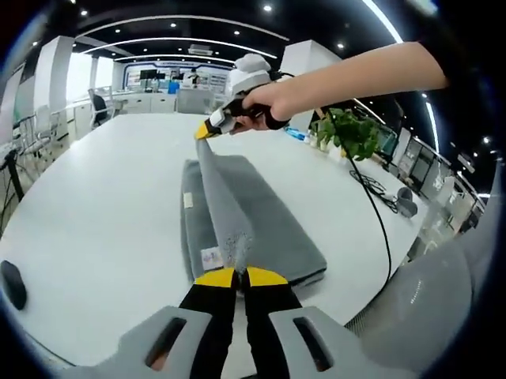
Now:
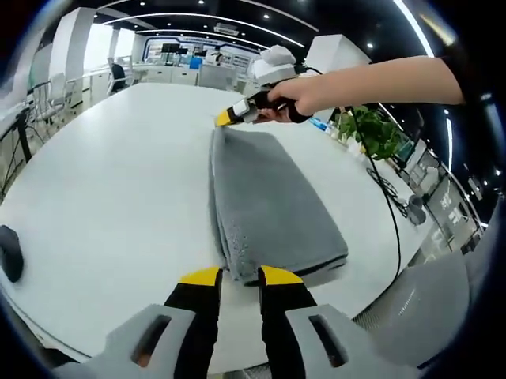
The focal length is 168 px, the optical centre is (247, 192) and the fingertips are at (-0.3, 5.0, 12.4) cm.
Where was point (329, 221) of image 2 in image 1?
[303, 237]
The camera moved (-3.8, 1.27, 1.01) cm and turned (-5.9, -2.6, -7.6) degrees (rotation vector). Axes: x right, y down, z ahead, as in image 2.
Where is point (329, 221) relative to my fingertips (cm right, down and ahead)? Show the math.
Match in image 1: (303, 237)
Lens distortion: too large to triangulate
Estimated depth ≈ 24.9 cm
Right of the camera ≈ 13.5 cm
Down from the camera ≈ 4.7 cm
Offset = (right, down, depth) - fingertips = (13.5, 4.7, 24.9) - (-0.3, 5.0, 12.4) = (13.8, -0.3, 12.5) cm
Between the fingers? no
